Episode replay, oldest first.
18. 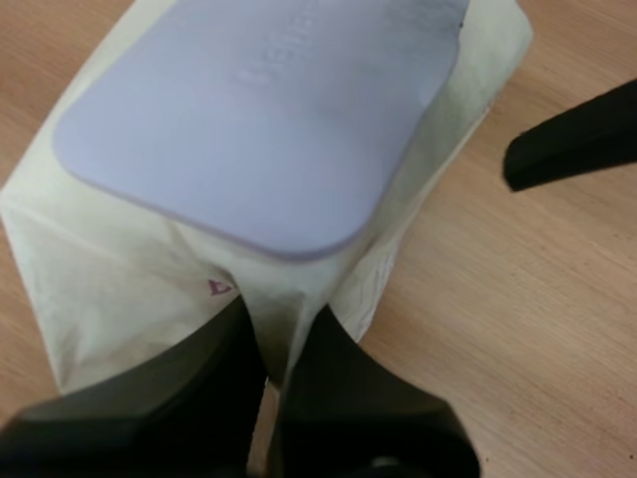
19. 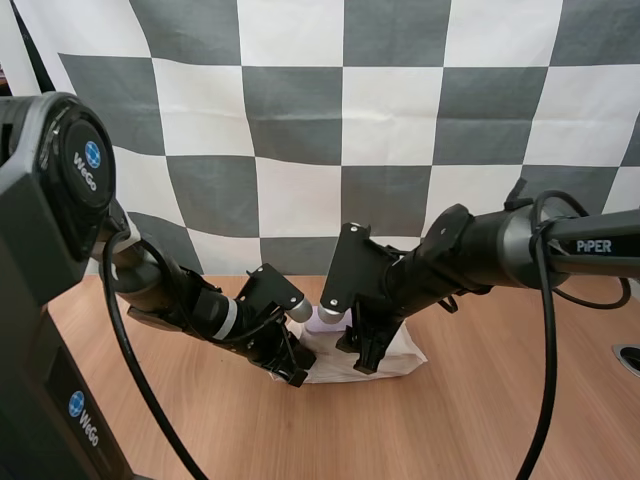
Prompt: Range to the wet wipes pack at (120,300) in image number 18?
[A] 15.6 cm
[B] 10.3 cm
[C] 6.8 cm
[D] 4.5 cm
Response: A

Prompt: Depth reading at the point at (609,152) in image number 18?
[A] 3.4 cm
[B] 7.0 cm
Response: B

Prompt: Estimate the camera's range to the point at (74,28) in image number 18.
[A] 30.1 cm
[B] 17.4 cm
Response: B

